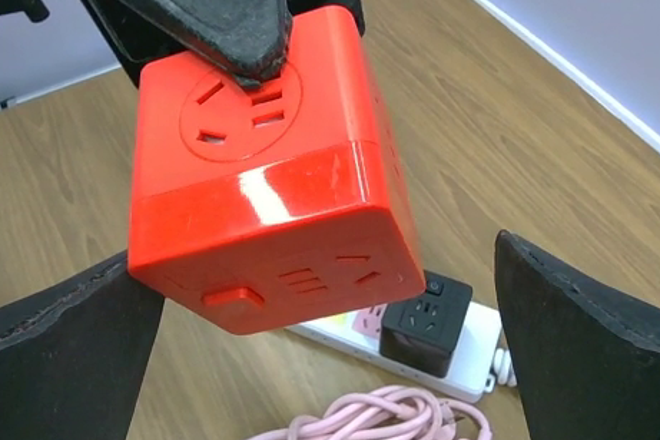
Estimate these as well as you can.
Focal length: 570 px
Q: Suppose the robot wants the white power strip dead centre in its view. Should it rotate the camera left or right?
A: right
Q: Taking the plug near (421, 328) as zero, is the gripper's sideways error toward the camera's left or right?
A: left
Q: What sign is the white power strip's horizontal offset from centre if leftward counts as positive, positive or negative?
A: negative
